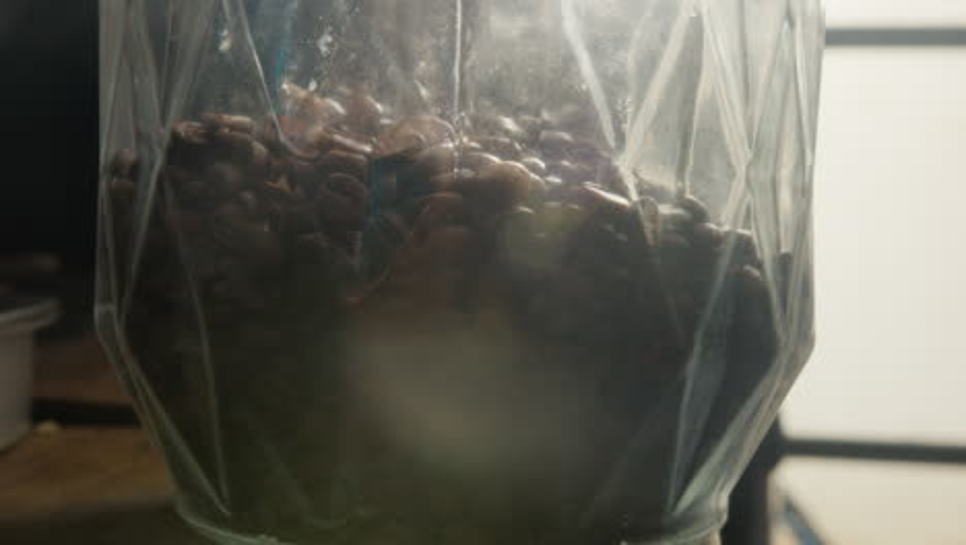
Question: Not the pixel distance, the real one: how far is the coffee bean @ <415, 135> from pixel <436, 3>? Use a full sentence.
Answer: distance from the coffee bean @ <415, 135> to pixel <436, 3> is roughly 2.3 centimeters

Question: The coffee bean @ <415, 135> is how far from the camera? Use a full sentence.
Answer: The distance between the lens and the coffee bean @ <415, 135> is 21.2 centimeters.

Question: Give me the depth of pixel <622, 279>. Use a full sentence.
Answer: Pixel <622, 279> appears at a camera distance of 20.9 centimeters.

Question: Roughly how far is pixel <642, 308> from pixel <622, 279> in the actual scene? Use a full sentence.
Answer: The 3D distance between pixel <642, 308> and pixel <622, 279> comes to 0.6 centimeters.

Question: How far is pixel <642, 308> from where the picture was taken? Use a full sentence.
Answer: Pixel <642, 308> has a depth from the camera of 21.1 centimeters.

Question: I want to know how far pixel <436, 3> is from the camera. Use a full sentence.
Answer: Measured from the camera, pixel <436, 3> is 22.1 centimeters away.

